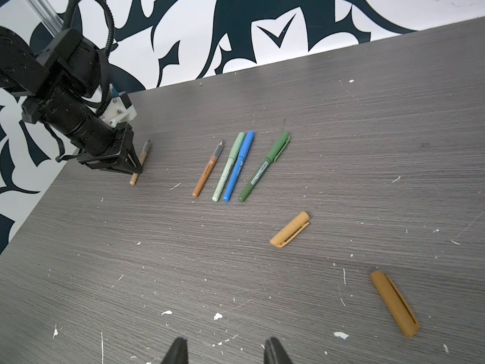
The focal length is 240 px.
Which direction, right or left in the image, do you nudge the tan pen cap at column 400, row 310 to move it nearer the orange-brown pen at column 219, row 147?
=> left
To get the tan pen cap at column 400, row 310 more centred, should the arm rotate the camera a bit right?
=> yes
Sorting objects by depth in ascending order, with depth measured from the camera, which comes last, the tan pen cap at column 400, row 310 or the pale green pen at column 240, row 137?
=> the pale green pen
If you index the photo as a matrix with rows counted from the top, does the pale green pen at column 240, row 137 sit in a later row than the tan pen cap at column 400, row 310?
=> no
